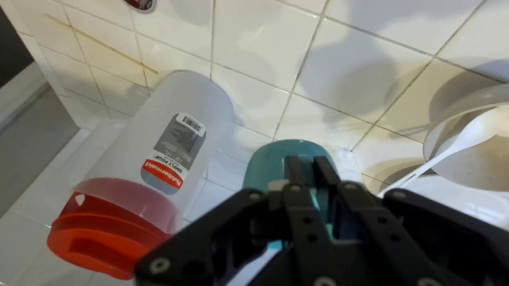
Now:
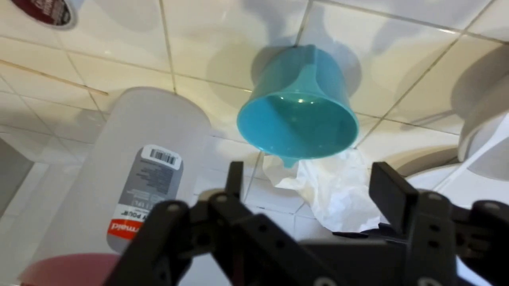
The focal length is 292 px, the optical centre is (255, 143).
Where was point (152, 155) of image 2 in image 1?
[184, 121]
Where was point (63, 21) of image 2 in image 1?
[145, 7]
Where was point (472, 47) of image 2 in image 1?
[442, 70]
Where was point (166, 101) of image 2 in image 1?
[202, 84]
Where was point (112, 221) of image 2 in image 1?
[146, 160]
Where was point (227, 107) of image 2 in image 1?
[249, 98]
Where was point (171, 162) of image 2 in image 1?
[197, 129]
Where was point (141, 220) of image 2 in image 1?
[168, 165]
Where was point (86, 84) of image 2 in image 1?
[142, 62]
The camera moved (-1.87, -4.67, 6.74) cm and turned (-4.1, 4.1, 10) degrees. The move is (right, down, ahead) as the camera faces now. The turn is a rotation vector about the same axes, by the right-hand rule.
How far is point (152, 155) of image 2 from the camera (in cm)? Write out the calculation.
Same point in image 1: (184, 121)
Lens distortion: small
With the camera's turn undone = (184, 121) rotated by (4.1, -4.1, -10) degrees = (156, 114)
Shift in y = 114 - 155 = -41 px
Pixels from centre = 114 - 143 = -29 px
Depth = (focal length * move down - pixels from centre * move ahead) / shift = (292 * (-4.67) - (-29) * 6.74) / (-41) = (-1363.64 - (-195.46)) / (-41) = -1168.18 / (-41) = 28.5 cm
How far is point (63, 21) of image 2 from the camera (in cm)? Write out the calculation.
Same point in image 1: (145, 7)
Lens distortion: small
With the camera's turn undone = (145, 7) rotated by (4.1, -4.1, -10) degrees = (90, 0)
Shift in x = 90 - 63 = 27 px
Pixels from centre = 90 - 255 = -165 px
Depth = (focal length * move right - pixels from centre * move ahead) / shift = (292 * (-1.87) - (-165) * 6.74) / 27 = (-546.04 - (-1112.1)) / 27 = 566.06 / 27 = 21.0 cm
